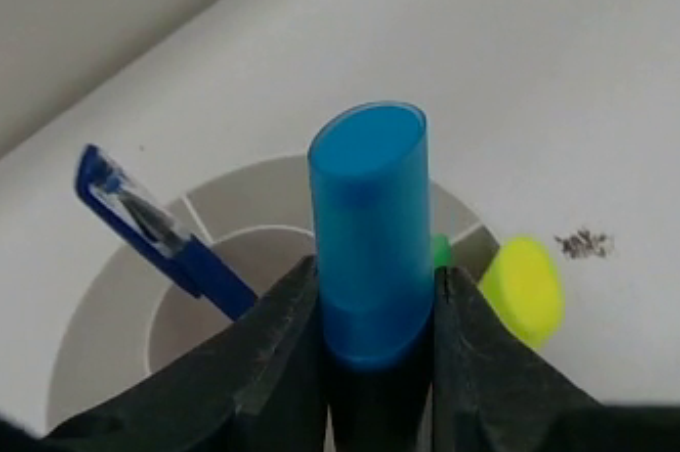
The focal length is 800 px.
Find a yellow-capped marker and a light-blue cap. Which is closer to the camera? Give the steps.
Yellow-capped marker: pixel (521, 283), depth ~ 19.4 cm
Light-blue cap: pixel (369, 191), depth ~ 10.6 cm
Depths: 10.6 < 19.4
Closer: light-blue cap
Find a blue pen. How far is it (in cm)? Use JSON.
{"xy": [115, 197], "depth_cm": 20.5}
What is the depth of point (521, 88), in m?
0.389
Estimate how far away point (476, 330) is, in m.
0.106
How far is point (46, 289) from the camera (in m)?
0.377
